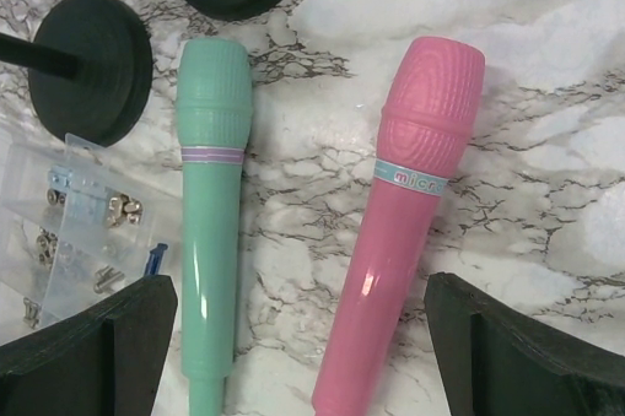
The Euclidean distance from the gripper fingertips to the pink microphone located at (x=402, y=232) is 0.096 m.
